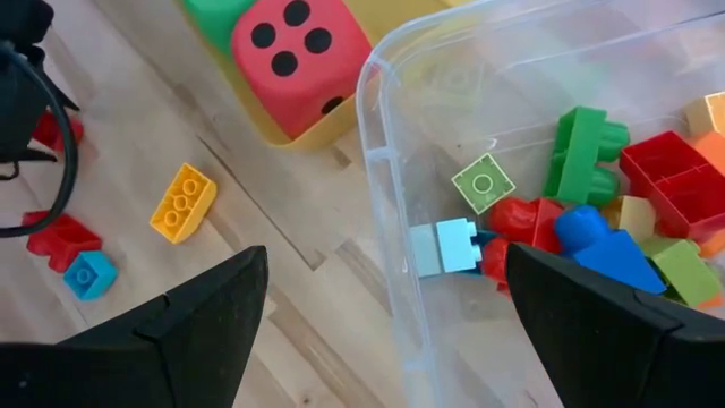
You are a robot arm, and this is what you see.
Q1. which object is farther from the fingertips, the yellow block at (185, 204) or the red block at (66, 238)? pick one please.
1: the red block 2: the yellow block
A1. 1

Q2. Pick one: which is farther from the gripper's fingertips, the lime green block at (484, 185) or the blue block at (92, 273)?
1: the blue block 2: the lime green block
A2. 1

